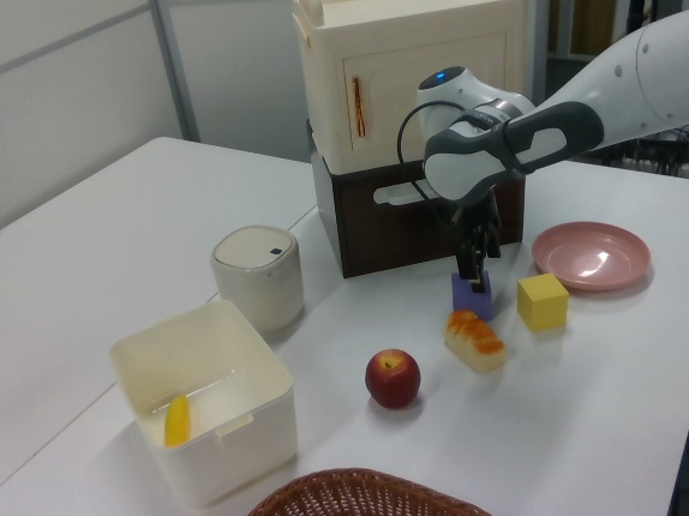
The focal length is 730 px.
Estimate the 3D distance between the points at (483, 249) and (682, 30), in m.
0.486
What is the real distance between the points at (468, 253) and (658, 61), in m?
0.441
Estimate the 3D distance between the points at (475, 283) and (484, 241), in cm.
6.7
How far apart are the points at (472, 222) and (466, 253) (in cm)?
4.7
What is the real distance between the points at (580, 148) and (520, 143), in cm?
6.8
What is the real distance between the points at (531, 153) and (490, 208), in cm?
27.1
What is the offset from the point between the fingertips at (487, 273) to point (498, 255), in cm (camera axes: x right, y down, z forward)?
2.2, -2.8, 2.6
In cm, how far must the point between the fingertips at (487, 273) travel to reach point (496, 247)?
4.7
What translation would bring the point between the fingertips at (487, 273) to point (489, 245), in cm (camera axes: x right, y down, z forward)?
0.6, -4.4, 2.2
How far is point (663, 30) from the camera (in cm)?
71.0
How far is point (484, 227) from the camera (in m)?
1.125
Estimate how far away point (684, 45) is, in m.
0.684
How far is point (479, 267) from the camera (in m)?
1.108
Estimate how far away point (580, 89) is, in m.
0.767
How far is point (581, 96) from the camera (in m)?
0.763
